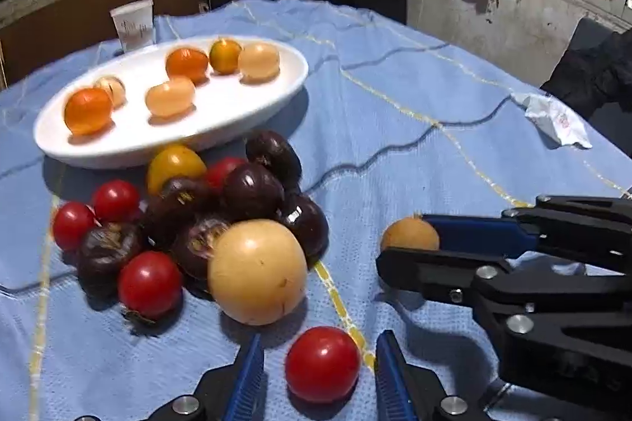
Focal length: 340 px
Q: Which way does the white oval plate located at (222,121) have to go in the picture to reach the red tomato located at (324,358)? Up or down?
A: down
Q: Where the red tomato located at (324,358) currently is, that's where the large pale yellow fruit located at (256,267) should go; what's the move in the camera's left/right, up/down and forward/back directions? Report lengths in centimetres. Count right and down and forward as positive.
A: 2.5, 3.0, -1.2
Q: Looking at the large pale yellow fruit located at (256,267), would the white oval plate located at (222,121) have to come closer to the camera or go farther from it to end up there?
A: closer
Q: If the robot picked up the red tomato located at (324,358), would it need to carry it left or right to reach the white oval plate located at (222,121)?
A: left
